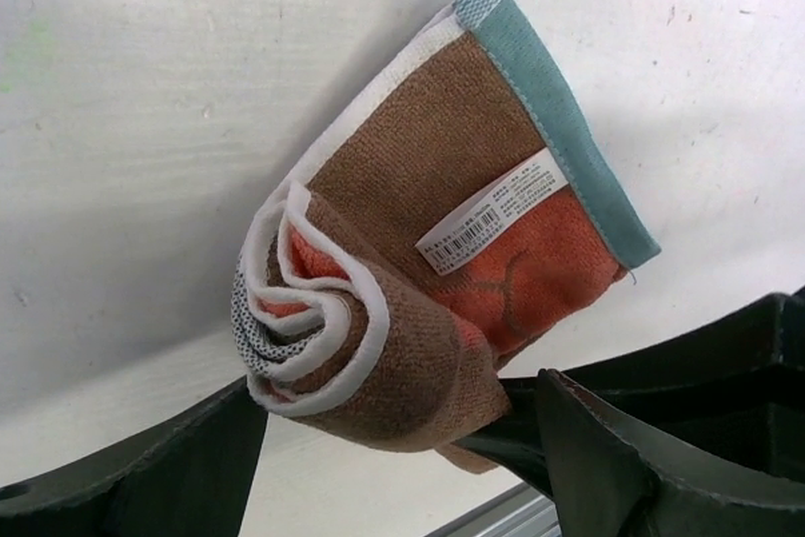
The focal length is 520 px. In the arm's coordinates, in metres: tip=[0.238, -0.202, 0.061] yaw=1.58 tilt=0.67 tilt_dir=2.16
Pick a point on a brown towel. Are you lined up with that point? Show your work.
Brown towel: pixel (437, 179)
Going straight down, the gripper lands at: (403, 376)
Offset right in the image ≈ 0.034 m
Offset up in the image ≈ 0.043 m
Image right, in the arm's axes = (cos(yaw), sin(yaw)) = (cos(1.58), sin(1.58)) = (-0.009, 1.000)
Image up, in the arm's axes = (-sin(yaw), cos(yaw)) = (-1.000, -0.009)
Move = offset right × image right + offset up × image up = 0.034 × (-0.009, 1.000) + 0.043 × (-1.000, -0.009) = (-0.043, 0.034) m
New position = tip + move = (0.238, -0.202) + (-0.043, 0.034) = (0.195, -0.168) m
Distance to move = √((-0.043)² + 0.034²) = 0.055 m
Lined up (within 0.02 m)? 0.055 ≥ 0.02, so no
